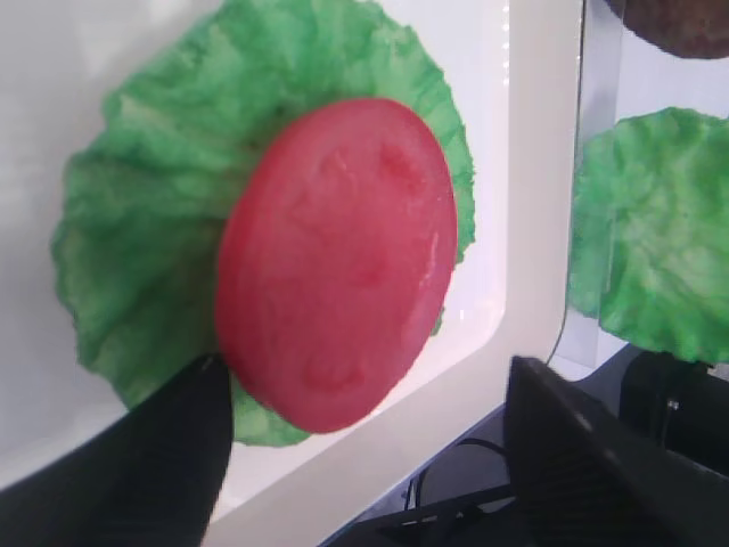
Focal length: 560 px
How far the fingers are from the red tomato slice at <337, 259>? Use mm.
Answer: 28
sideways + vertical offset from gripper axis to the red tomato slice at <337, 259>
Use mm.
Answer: left: 7, up: 20
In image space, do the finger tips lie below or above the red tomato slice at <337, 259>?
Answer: below
